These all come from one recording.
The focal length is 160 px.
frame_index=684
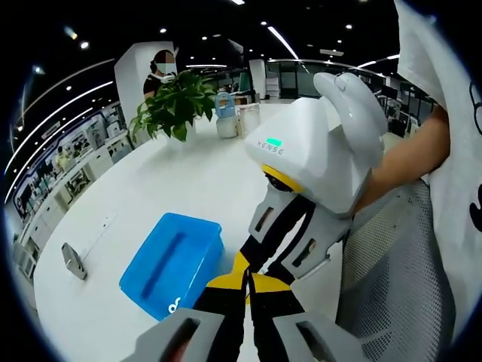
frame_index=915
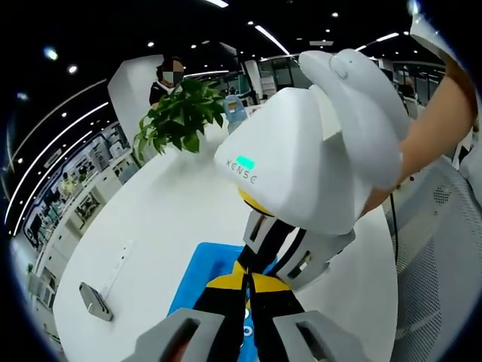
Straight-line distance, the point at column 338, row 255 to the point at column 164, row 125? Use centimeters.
58.0cm
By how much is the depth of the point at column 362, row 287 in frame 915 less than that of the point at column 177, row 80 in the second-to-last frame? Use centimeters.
30.2cm
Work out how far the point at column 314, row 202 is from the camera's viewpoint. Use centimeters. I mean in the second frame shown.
4.8cm
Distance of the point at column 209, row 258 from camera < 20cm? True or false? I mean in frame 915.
False
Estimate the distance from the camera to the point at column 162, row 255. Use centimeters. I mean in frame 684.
24.9cm
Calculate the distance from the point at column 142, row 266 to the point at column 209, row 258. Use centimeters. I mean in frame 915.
20.5cm
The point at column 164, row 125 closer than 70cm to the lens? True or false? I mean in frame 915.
True
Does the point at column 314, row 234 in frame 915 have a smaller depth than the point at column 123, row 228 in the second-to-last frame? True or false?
True
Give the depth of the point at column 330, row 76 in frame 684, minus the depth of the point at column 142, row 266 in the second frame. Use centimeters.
-22.0cm
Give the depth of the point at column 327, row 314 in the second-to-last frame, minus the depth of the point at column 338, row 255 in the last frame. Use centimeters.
-5.5cm
